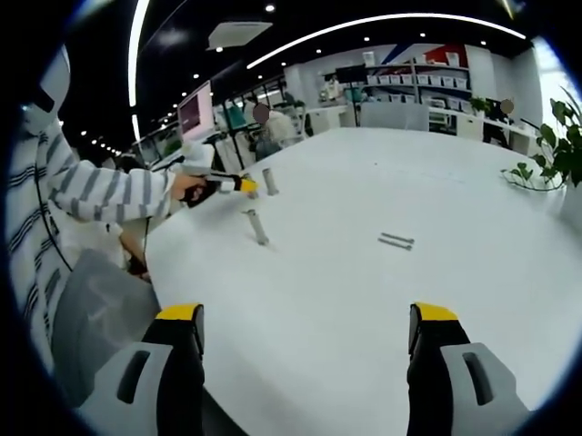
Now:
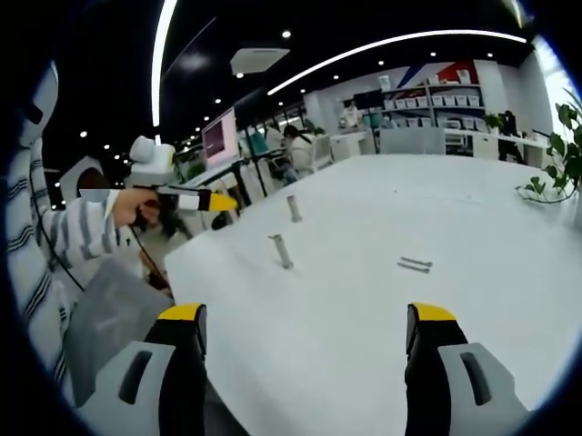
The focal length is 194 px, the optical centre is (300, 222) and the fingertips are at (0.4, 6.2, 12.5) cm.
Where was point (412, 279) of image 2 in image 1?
[393, 257]
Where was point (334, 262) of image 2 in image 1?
[311, 237]
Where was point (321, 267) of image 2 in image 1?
[298, 243]
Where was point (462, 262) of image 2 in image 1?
[445, 242]
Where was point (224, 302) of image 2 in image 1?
[200, 282]
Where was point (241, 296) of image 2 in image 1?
[217, 276]
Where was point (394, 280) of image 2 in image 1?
[374, 257]
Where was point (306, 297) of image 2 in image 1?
[282, 275]
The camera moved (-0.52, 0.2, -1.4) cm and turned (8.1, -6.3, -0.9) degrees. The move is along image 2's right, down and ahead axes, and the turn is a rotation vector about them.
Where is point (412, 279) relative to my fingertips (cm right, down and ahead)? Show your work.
Same point in image 1: (393, 257)
Lens distortion: too large to triangulate
Estimated depth ≈ 22.5 cm
Right of the camera ≈ 15.4 cm
Down from the camera ≈ 8.0 cm
Offset = (right, down, depth) - fingertips = (15.4, 8.0, 22.5) - (0.4, 6.2, 12.5) = (15.0, 1.8, 10.0) cm
Between the fingers? no
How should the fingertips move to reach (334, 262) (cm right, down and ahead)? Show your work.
Same point in image 1: (311, 237)
Lens distortion: small
Without the rotation = (311, 237) rotated by (-8.1, 6.3, 0.9) degrees = (333, 266)
Shift in y = 266 - 262 = 4 px, too small to triangulate
Estimated depth ≈ 31.3 cm
Right of the camera ≈ 5.6 cm
Down from the camera ≈ 6.6 cm
Offset = (right, down, depth) - fingertips = (5.6, 6.6, 31.3) - (0.4, 6.2, 12.5) = (5.2, 0.4, 18.8) cm
Between the fingers? no
